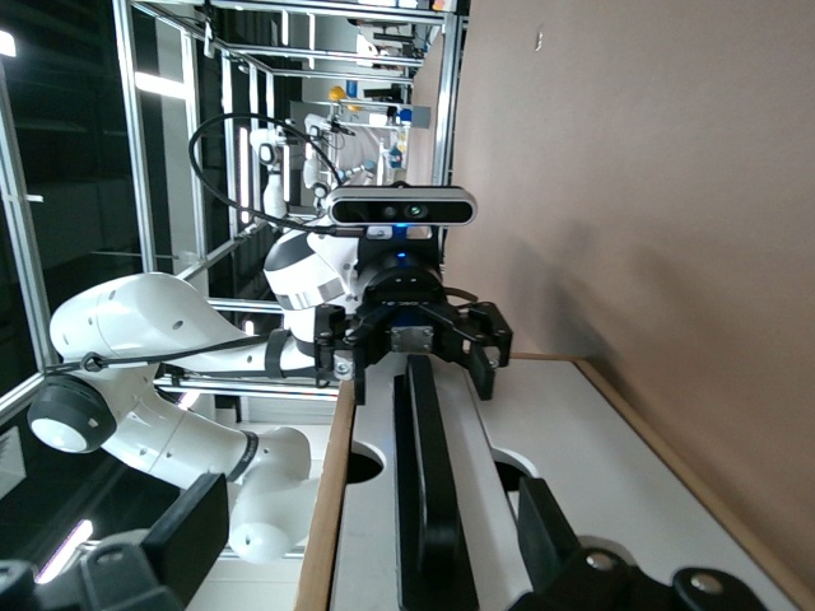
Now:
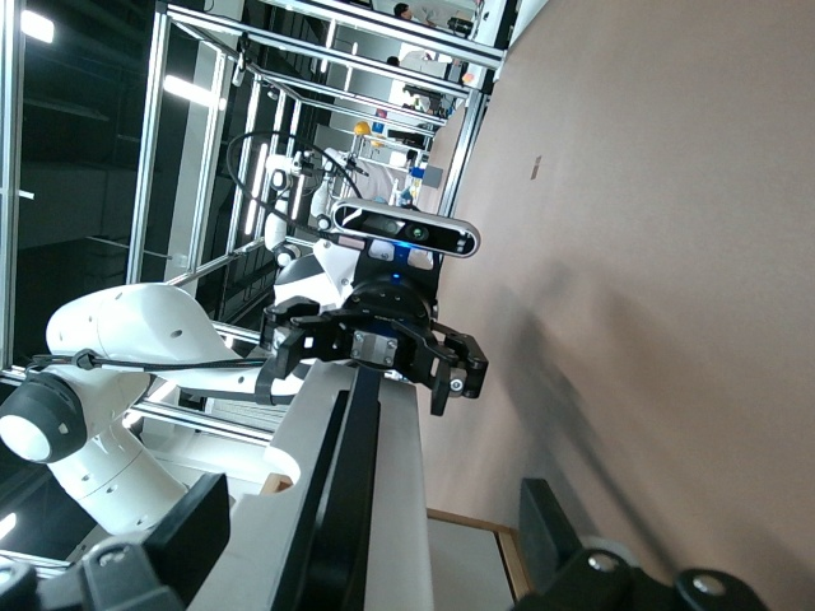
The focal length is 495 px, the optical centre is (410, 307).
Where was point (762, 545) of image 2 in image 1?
out of view
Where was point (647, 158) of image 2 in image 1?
out of view
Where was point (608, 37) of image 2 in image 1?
out of view
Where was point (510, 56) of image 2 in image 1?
out of view
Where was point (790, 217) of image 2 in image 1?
out of view
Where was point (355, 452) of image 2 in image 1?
moved
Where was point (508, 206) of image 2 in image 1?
[514, 91]
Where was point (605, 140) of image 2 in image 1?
out of view
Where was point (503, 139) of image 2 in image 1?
[494, 34]
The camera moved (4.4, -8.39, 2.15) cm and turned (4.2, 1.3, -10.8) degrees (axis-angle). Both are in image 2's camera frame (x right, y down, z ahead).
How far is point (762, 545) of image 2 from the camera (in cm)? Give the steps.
Same point in image 1: out of view, so can't triangulate
Depth ≈ 17.8 cm
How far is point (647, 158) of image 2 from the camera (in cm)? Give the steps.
Same point in image 1: out of view, so can't triangulate
Depth ≈ 33.4 cm
